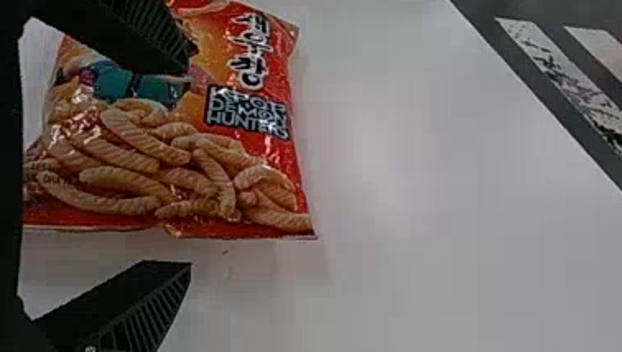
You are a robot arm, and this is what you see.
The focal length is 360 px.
Operator: Is the point at (257, 259) less than 10cm away from where the picture was taken? Return a boolean.
Robot: False
Operator: Which has the lower depth value, the point at (578, 115) or the point at (547, 175)?
Robot: point at (547, 175)
Operator: Guess how far the point at (446, 262) is from the lens. (Unit: centimetres) Just the number.
Robot: 25
Operator: As seen in the photo, which lies farther from the camera: the point at (505, 222) or the point at (478, 81)?
Robot: point at (478, 81)
Operator: Please tell me the depth of the point at (443, 191) as seen from the camera. (Unit: centimetres) Just the number.
Robot: 29
Operator: need distance the point at (547, 175) to the point at (478, 81)
(Unit: centimetres) Just the number.
Robot: 13
